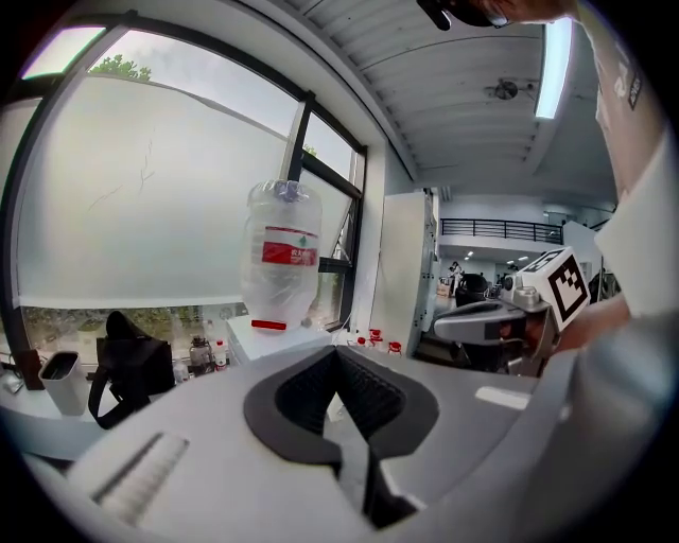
Report the depth value at the bottle seen at (281,249). Use a full sentence.
The depth of the bottle seen at (281,249) is 415 millimetres.
Please estimate how far the bottle seen at (281,249) lies from the spot at pixel (309,237). Use a full sentence.
The actual distance between the bottle seen at (281,249) and the spot at pixel (309,237) is close to 92 millimetres.
The spot at pixel (335,299) is further than the spot at pixel (309,237) by how much? Use a full sentence.
The depth gap between the spot at pixel (309,237) and the farther spot at pixel (335,299) is 1376 millimetres.
Estimate depth: the spot at pixel (340,230). Use a full sentence.
The spot at pixel (340,230) appears at a camera distance of 1664 millimetres.
Verify: the spot at pixel (321,190) has smaller depth from the camera than the spot at pixel (238,242).
nope
Between the spot at pixel (254,284) and the spot at pixel (223,223), which is further from where the shot was taken? Use a full sentence.
Seen from the camera, of the spot at pixel (223,223) and the spot at pixel (254,284) the further one is the spot at pixel (223,223).
Could you tell me how far apart the spot at pixel (254,284) and the spot at pixel (238,242) really are? Use a full sentence.
The spot at pixel (254,284) and the spot at pixel (238,242) are 640 millimetres apart.
Give an estimate of the distance between the spot at pixel (321,190) and the spot at pixel (335,299). Use a full sentence.
The straight-line distance between the spot at pixel (321,190) and the spot at pixel (335,299) is 1178 millimetres.
